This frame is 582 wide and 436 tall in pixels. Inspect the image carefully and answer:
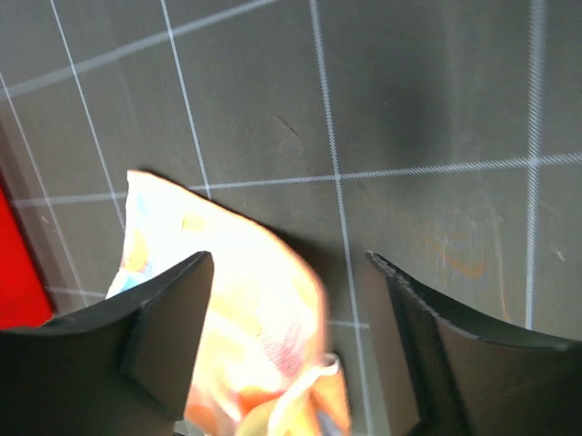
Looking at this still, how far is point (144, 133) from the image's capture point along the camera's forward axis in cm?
28.0

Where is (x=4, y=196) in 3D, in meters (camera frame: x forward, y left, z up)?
(0.395, 0.324, 0.024)

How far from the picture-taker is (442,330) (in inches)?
2.95

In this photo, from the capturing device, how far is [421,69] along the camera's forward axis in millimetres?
184

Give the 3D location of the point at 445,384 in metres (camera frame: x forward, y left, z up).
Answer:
(0.072, -0.031, -0.034)

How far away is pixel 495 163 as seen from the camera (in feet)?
0.606

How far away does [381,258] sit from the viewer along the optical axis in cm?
14.0

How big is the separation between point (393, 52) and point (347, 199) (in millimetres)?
87

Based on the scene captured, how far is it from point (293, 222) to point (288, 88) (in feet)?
0.289

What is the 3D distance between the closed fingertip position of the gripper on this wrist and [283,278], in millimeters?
117

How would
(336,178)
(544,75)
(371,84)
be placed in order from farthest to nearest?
(336,178) > (371,84) > (544,75)

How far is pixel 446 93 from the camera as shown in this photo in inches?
7.21

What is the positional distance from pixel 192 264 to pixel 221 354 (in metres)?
0.216

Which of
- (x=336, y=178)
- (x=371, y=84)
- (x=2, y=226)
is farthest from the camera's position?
(x=2, y=226)

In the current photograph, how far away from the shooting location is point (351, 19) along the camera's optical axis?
190mm

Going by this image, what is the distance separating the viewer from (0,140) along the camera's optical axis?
36.7 centimetres

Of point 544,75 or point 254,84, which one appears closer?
point 544,75

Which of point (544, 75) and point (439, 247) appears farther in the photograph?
point (439, 247)

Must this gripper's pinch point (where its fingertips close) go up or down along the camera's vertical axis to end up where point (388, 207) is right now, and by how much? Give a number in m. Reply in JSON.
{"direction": "up", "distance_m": 0.024}

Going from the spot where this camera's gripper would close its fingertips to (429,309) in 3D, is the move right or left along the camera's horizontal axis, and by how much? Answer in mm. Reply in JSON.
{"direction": "right", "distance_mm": 37}

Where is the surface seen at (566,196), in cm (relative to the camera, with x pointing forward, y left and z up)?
(17.6, -13.7, 1.0)

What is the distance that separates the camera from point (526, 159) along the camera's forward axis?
17.8 centimetres

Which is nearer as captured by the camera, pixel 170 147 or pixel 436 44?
pixel 436 44

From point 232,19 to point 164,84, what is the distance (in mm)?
72

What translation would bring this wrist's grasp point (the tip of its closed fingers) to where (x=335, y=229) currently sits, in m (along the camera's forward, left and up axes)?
(0.088, -0.031, 0.010)

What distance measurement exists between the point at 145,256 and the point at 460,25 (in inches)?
11.45

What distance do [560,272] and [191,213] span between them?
244 mm
